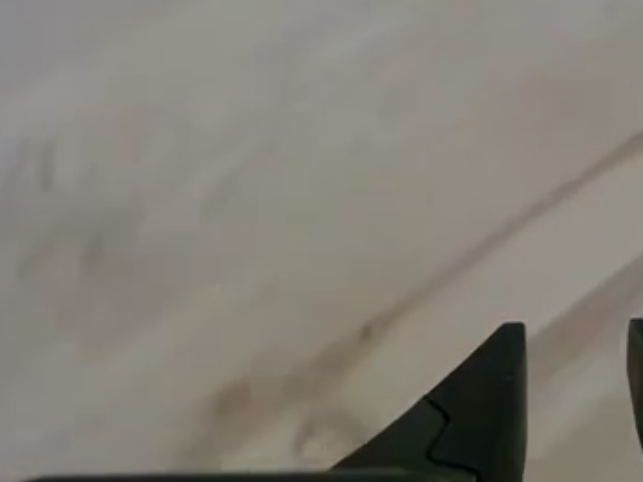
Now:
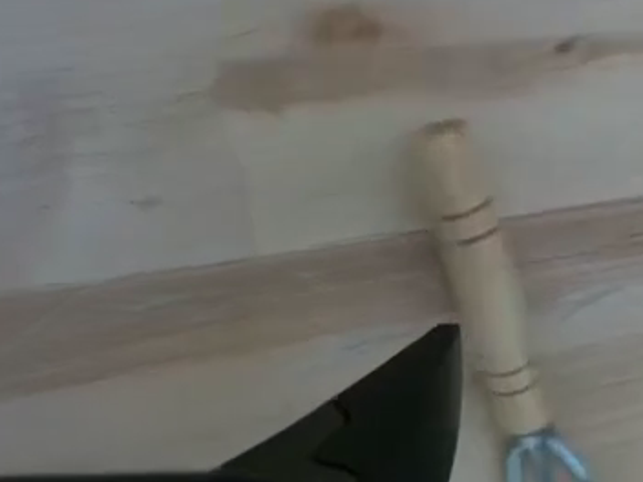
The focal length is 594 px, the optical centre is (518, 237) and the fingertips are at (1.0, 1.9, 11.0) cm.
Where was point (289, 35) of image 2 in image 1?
[201, 419]
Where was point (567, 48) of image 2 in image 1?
[368, 332]
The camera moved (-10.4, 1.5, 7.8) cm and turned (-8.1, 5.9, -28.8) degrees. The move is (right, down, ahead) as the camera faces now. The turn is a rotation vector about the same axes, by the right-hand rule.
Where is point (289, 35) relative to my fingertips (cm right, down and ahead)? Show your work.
Match in image 1: (201, 419)
Lens distortion: small
With the camera's turn undone = (201, 419) rotated by (8.1, -5.9, 28.8) degrees = (93, 145)
Shift in x = 93 - 289 = -196 px
Pixels from centre = 93 - 518 = -425 px
Depth = (focal length * move right - pixels from centre * move ahead) / shift = (594 * (-10.4) - (-425) * 7.8) / (-196) = (-6177.6 - (-3315)) / (-196) = -2862.6 / (-196) = 14.6 cm
Right of the camera = (x - centre x) * depth / focal length = (289 - 518) * 14.6 / 594 = -5.6 cm
Down from the camera = (y - centre y) * depth / focal length = (35 - 237) * 14.6 / 594 = -5.0 cm
From the fingertips = (right, down, depth) - fingertips = (-5.6, -5.0, 14.6) - (1.0, 1.9, 11.0) = (-6.6, -6.9, 3.6) cm
If I closed now, would that point be between the fingertips? no
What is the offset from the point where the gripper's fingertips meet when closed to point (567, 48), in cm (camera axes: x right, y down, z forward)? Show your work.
Match in image 1: (368, 332)
Lens distortion: small
With the camera's turn undone = (368, 332) rotated by (8.1, -5.9, 28.8) degrees = (297, 151)
Shift in x = 297 - 567 = -270 px
Pixels from centre = 297 - 518 = -221 px
Depth = (focal length * move right - pixels from centre * move ahead) / shift = (594 * (-10.4) - (-221) * 7.8) / (-270) = (-6177.6 - (-1723.8)) / (-270) = -4453.8 / (-270) = 16.5 cm
Right of the camera = (x - centre x) * depth / focal length = (567 - 518) * 16.5 / 594 = 1.4 cm
Down from the camera = (y - centre y) * depth / focal length = (48 - 237) * 16.5 / 594 = -5.2 cm
From the fingertips = (right, down, depth) - fingertips = (1.4, -5.2, 16.5) - (1.0, 1.9, 11.0) = (0.4, -7.1, 5.5) cm
If I closed now, would that point be between the fingertips? no
